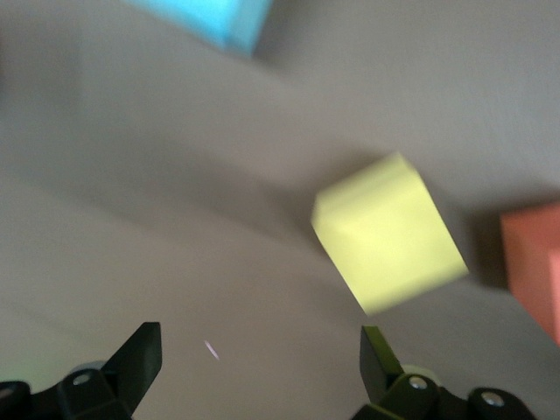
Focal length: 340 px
What's the camera depth reading for point (451, 281)? In inches, please. -> Its depth is about 9.9 inches.
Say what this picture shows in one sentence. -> A robot gripper's two black fingers reach toward a yellow block on a plain grey surface, with a red block and a blue block partly in view.
Would point (362, 64) be more than 14 inches from the camera in this shot? Write 1 for yes and 0 for no. -> 0
Tell me if the yellow block located at (390, 232) is beyond 10 inches from the camera. Write 1 for yes and 0 for no. -> 0
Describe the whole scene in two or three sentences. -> Three coloured blocks sit on a plain greyish surface: a yellow one near the middle, a reddish one cut off at the right edge, and a light blue one cut off at the top. Two black gripper fingers with visible screws come in from the bottom of the frame. The picture is somewhat blurry, and soft shadows fall across the surface.
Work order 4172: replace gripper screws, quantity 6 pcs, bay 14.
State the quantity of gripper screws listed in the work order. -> The work order lists 6 pcs of gripper screws.
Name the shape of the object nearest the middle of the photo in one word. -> Cube
